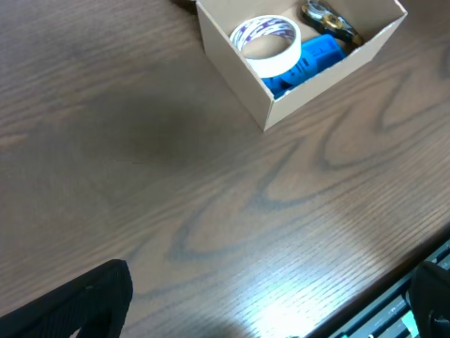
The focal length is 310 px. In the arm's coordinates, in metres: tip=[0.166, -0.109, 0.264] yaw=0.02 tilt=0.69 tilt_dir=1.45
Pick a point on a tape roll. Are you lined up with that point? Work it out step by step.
Tape roll: at (267, 24)
Spot straight below the gripper: (242, 249)
Error right in the picture ≈ 0.024 m
Error up in the picture ≈ 0.288 m
Picture right, in the arm's axes = (cos(yaw), sin(yaw)) = (cos(0.02), sin(0.02)) = (1.000, 0.020)
Picture up, in the arm's axes = (-sin(yaw), cos(yaw)) = (-0.020, 1.000)
Move = error right * picture right + error up * picture up = 0.024 * (1.000, 0.020) + 0.288 * (-0.020, 1.000) = (0.018, 0.288) m
Goal = tip + move = (0.166, -0.109) + (0.018, 0.288) = (0.184, 0.179) m
Distance to move = sqrt(0.018^2 + 0.288^2) = 0.289 m
Lined up (within 0.02 m)? 0.289 >= 0.02, so no
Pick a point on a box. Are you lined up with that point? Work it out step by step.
Box: at (375, 17)
Spot straight below the gripper: (242, 249)
Error right in the picture ≈ 0.152 m
Error up in the picture ≈ 0.275 m
Picture right, in the arm's axes = (cos(yaw), sin(yaw)) = (cos(0.02), sin(0.02)) = (1.000, 0.020)
Picture up, in the arm's axes = (-sin(yaw), cos(yaw)) = (-0.020, 1.000)
Move = error right * picture right + error up * picture up = 0.152 * (1.000, 0.020) + 0.275 * (-0.020, 1.000) = (0.146, 0.278) m
Goal = tip + move = (0.166, -0.109) + (0.146, 0.278) = (0.312, 0.169) m
Distance to move = sqrt(0.146^2 + 0.278^2) = 0.314 m
Lined up (within 0.02 m)? 0.314 >= 0.02, so no
